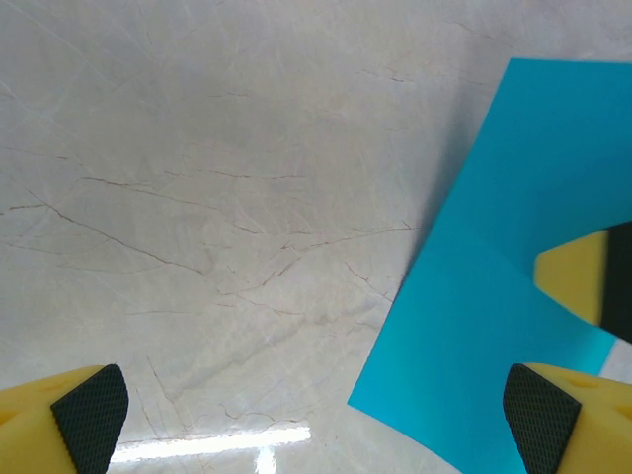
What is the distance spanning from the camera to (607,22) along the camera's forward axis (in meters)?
0.314

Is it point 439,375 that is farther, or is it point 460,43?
point 460,43

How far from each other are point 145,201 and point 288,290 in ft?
0.236

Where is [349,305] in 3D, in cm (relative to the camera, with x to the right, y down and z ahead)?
(1.9, 3.4, 19.5)

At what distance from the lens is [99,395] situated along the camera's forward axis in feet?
0.271

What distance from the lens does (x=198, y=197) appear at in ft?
0.517

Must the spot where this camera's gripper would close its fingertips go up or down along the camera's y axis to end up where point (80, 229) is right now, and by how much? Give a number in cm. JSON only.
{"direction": "up", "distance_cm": 3.8}

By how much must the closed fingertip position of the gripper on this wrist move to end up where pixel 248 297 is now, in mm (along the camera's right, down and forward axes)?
(-28, -9, 76)

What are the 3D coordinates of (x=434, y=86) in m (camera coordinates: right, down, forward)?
(0.071, -0.087, 0.221)

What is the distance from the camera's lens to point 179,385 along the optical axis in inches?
6.10

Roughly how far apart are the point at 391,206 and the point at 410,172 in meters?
0.024

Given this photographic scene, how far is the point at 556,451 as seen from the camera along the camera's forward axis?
0.074m

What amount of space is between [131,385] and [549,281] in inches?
6.71

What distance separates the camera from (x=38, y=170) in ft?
0.429

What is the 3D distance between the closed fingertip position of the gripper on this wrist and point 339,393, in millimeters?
109

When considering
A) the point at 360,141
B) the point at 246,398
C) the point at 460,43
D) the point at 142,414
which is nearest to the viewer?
the point at 142,414

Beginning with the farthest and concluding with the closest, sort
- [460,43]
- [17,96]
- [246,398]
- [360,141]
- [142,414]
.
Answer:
[460,43] → [360,141] → [246,398] → [142,414] → [17,96]

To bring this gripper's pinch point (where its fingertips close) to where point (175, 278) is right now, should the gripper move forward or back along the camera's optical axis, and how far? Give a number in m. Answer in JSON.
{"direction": "forward", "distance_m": 0.061}

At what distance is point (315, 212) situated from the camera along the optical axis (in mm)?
184

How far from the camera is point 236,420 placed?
167 mm

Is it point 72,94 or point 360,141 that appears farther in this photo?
point 360,141

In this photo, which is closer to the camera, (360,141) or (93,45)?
(93,45)

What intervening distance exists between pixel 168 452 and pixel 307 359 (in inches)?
2.72

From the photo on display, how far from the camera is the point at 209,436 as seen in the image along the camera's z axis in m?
0.161

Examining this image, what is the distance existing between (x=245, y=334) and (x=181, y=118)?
0.093m

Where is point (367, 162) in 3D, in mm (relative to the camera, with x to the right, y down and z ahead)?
(29, -39, 199)

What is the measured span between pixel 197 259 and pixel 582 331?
0.560 feet
